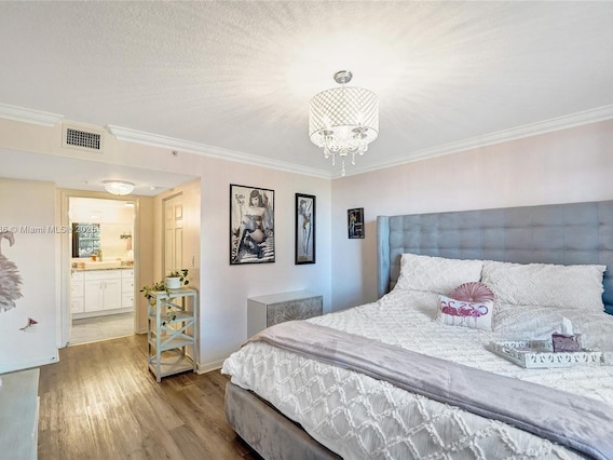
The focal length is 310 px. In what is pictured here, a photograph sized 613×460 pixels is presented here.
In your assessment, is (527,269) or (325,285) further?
(325,285)

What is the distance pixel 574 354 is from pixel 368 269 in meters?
2.63

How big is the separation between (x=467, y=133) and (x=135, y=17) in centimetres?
280

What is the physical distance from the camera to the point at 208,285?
10.9ft

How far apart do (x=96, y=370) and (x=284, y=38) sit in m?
3.65

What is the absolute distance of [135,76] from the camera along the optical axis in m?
1.85

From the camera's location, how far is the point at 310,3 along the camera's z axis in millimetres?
1306

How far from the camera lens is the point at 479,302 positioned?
226cm

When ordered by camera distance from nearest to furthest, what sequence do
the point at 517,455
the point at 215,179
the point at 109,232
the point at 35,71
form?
the point at 517,455 → the point at 35,71 → the point at 215,179 → the point at 109,232

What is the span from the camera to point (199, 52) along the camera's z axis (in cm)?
163

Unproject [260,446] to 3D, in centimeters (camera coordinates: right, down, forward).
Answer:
(-28, 131, 184)

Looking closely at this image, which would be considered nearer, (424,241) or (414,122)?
(414,122)

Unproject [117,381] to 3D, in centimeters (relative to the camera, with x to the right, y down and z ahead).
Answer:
(-186, 148, 298)

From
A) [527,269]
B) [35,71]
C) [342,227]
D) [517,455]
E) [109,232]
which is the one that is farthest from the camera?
[109,232]

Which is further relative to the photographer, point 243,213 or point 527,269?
point 243,213

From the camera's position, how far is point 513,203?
9.55 ft

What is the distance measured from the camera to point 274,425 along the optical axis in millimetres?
1745

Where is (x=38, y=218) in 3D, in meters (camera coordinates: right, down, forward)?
(-3.02, -0.13, 3.41)

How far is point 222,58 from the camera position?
1.69 metres

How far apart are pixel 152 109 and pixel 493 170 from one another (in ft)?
10.2

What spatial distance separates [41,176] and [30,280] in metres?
1.16

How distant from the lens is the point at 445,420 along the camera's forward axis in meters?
1.16

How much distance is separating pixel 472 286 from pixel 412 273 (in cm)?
75
